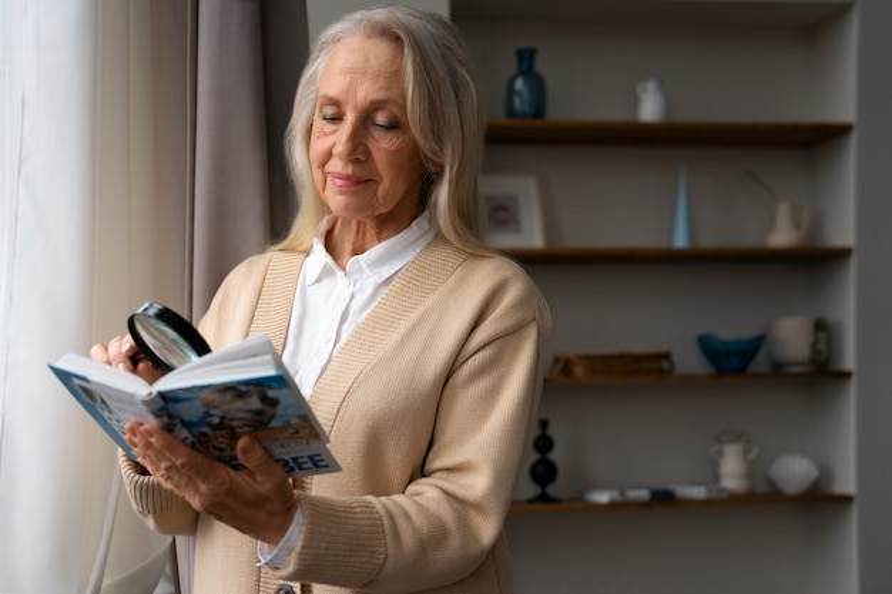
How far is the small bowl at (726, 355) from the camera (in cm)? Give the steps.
Opposite edges: (696, 339), (764, 339)
Actual size ~ 23.0 cm
Size in the image = 764 - 696 = 68 px
Focal length ~ 1190 px
Depth = focal length * actual size / size in the image = 1190 * 23.0 / 68 = 402.5 cm
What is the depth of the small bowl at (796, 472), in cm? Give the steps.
Opposite edges: (767, 474), (819, 474)
Actual size ~ 17.5 cm
Size in the image = 819 - 767 = 52 px
Depth = focal length * actual size / size in the image = 1190 * 17.5 / 52 = 400.5 cm
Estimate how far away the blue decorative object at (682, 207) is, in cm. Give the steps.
Opposite edges: (682, 167), (682, 248)
Actual size ~ 27.4 cm
Size in the image = 248 - 167 = 81 px
Depth = focal length * actual size / size in the image = 1190 * 27.4 / 81 = 402.5 cm
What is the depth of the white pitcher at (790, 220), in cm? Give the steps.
Opposite edges: (787, 200), (787, 246)
Actual size ~ 15.9 cm
Size in the image = 246 - 200 = 46 px
Depth = focal length * actual size / size in the image = 1190 * 15.9 / 46 = 411.3 cm
